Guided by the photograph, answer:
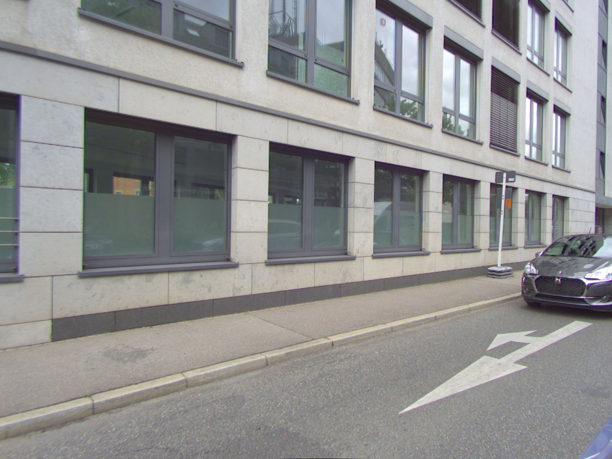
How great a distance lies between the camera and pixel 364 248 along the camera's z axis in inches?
313

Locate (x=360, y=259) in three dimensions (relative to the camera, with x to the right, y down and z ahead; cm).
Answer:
(113, 61, 788)

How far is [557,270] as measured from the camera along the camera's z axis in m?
6.75

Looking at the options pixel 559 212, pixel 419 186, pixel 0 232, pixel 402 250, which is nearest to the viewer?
pixel 0 232

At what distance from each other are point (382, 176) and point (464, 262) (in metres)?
3.70

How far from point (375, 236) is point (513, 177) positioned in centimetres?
533

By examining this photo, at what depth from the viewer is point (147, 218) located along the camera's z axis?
5.50m

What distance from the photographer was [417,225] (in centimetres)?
970

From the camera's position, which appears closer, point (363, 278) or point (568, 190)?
point (363, 278)

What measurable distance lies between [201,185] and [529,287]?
642 cm

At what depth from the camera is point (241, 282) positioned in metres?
6.17

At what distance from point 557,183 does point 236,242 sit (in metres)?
14.4

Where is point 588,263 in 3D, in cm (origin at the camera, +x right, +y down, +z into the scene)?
(502, 58, 656)

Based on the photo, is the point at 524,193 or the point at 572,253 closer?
the point at 572,253

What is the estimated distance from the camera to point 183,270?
559 centimetres

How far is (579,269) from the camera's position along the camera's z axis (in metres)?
6.58

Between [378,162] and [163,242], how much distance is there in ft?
16.3

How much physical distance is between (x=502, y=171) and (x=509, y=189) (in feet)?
7.84

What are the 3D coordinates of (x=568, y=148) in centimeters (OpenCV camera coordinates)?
(1158, -344, 1625)

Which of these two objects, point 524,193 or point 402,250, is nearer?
point 402,250

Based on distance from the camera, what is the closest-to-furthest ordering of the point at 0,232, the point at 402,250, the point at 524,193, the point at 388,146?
the point at 0,232 → the point at 388,146 → the point at 402,250 → the point at 524,193

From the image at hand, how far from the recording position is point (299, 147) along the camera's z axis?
703 centimetres

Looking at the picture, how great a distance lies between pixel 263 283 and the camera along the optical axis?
21.1 feet
